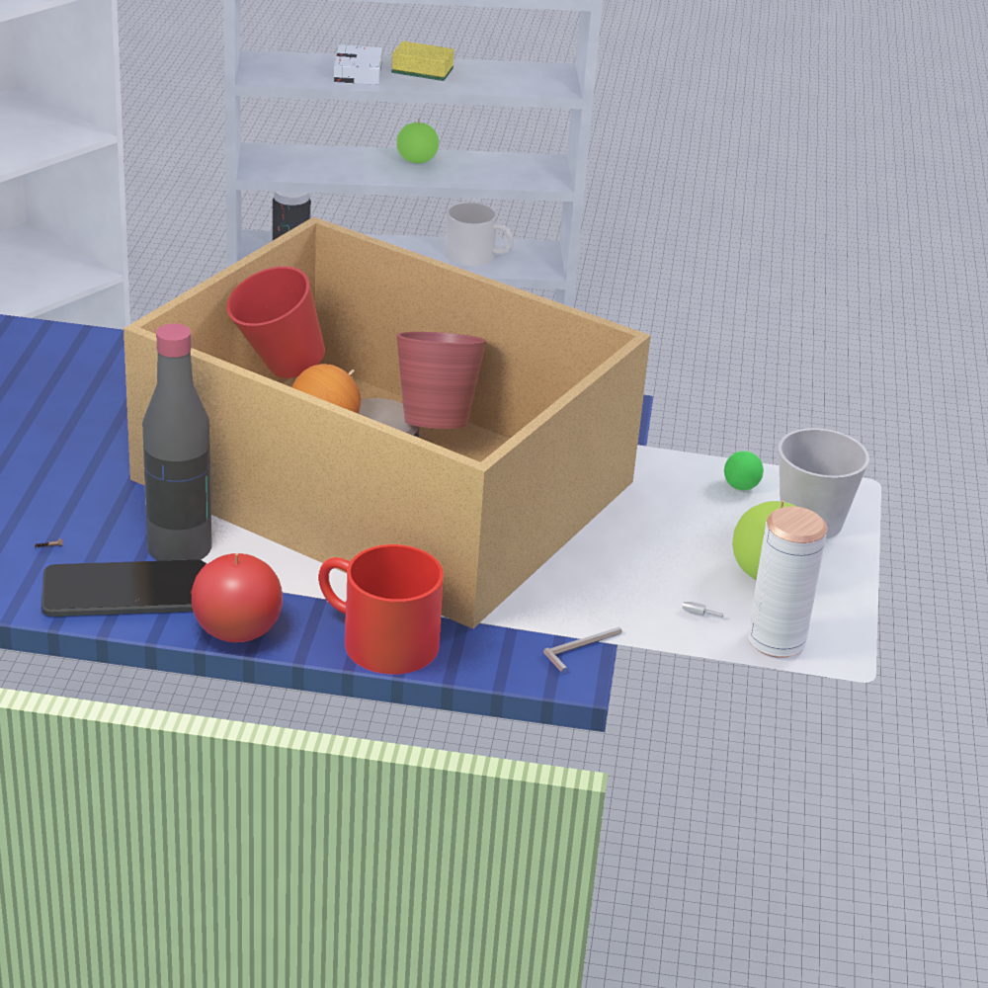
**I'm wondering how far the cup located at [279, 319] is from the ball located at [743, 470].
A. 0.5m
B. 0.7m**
A. 0.5m

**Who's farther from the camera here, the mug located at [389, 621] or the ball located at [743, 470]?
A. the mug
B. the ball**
B. the ball

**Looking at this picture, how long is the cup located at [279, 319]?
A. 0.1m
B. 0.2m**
A. 0.1m

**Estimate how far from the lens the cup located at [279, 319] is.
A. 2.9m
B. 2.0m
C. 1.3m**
B. 2.0m

